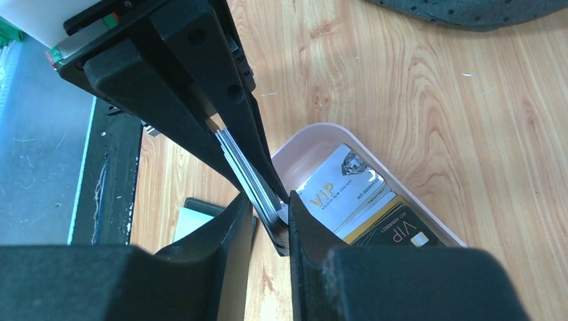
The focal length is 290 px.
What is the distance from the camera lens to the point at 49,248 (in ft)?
0.111

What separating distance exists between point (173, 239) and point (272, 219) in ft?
0.830

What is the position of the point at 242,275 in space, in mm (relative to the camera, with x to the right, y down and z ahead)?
(-12, 36, 90)

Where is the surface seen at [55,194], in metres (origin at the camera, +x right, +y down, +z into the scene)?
(-0.377, 0.059, 0.476)

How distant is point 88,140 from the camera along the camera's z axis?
473 mm

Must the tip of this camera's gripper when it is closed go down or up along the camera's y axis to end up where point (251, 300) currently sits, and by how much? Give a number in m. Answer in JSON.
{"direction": "down", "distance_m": 0.121}

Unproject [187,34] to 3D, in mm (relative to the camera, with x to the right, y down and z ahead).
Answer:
(-35, -46, 107)

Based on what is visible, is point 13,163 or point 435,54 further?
point 13,163

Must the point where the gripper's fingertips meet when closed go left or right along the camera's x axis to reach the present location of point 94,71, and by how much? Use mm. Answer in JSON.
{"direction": "left", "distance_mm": 62}

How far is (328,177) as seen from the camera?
0.276 meters

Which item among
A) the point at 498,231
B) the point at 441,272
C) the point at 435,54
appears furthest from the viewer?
the point at 435,54

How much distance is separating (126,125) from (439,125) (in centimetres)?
42.6

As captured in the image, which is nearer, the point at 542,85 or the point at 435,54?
the point at 542,85

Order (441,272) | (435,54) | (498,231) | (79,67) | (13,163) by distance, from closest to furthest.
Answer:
1. (441,272)
2. (79,67)
3. (498,231)
4. (435,54)
5. (13,163)

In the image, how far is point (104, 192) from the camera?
1.390 feet

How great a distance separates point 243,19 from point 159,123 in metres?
0.323

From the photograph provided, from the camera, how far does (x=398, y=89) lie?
0.914 ft

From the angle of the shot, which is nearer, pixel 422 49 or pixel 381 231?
pixel 381 231

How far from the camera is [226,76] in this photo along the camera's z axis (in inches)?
5.04

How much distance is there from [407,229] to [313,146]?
0.115 metres

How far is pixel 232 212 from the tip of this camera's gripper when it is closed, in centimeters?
4.3

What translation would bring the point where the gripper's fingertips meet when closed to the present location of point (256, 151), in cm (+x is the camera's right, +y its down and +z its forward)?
(-0.7, -2.4, 0.6)

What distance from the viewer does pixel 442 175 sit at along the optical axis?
0.243 metres

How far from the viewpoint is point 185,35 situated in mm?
107

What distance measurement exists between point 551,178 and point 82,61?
0.976 feet

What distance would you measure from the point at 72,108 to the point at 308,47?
0.460 meters

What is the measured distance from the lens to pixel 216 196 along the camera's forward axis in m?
0.338
